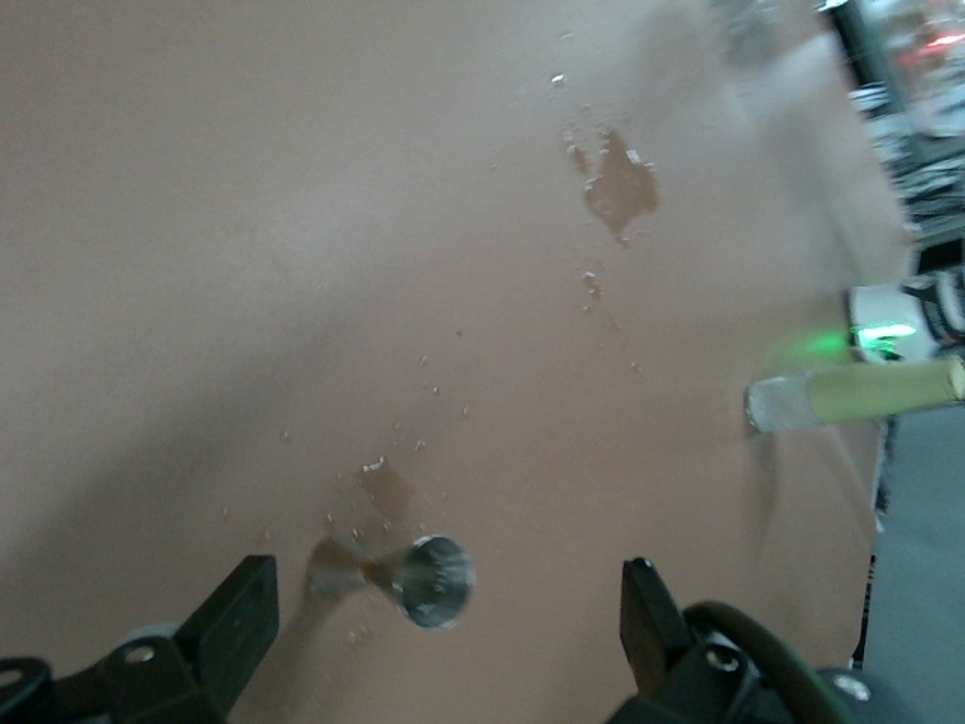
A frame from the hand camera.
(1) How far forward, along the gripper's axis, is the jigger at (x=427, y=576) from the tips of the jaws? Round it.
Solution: 5 in.
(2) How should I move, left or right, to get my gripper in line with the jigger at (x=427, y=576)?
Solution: Left.
